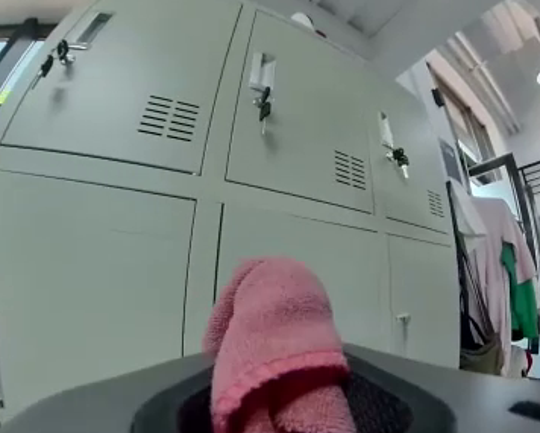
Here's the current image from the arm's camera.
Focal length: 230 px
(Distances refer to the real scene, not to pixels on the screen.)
pixel column 375, row 290 to pixel column 190, row 116 dist ... 37.0 cm
pixel column 190, row 116 or pixel column 383, row 37 nearer camera ... pixel column 190, row 116
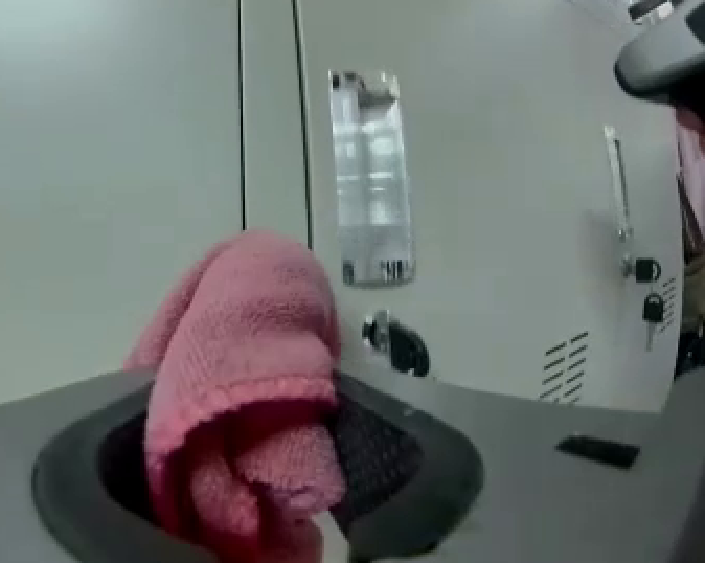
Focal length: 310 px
pixel column 91, row 11 to the metal handle at column 367, row 176 dist ... 16.7 cm
pixel column 126, row 153 or the dark lock at column 398, row 346 nearer camera ... pixel column 126, row 153
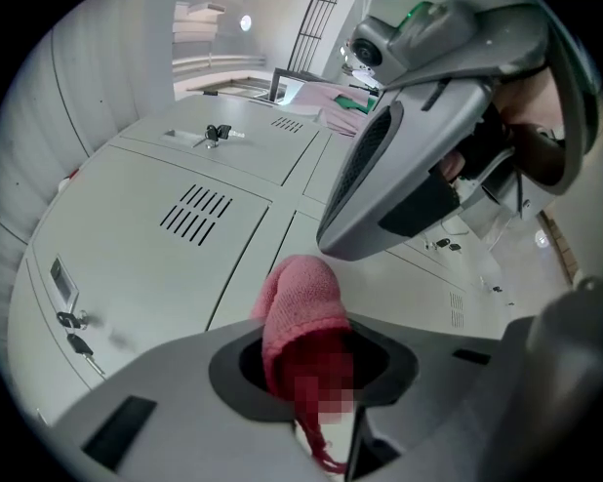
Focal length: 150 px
pixel column 228, row 303 to pixel column 309, row 114 dist ... 104.0 cm
pixel column 269, row 176 or pixel column 304, row 130 nearer camera ... pixel column 269, row 176
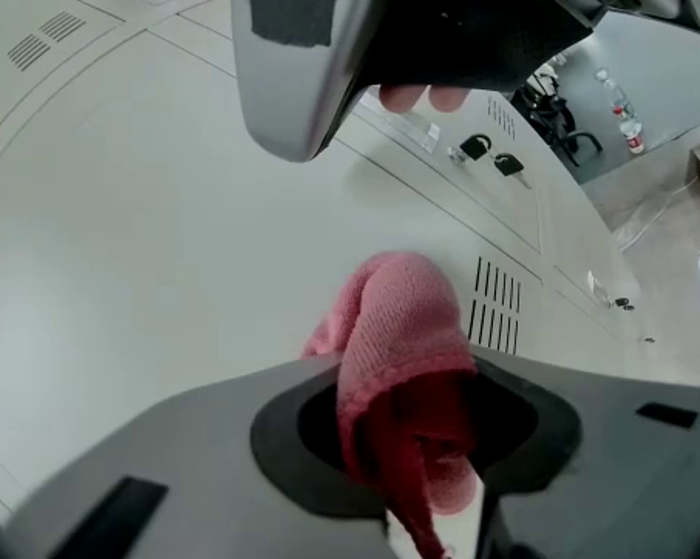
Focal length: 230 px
pixel column 598, row 122 to pixel column 223, row 366 dist ... 149.1 cm
pixel column 519, row 252 or pixel column 598, row 122 nearer camera ... pixel column 519, row 252
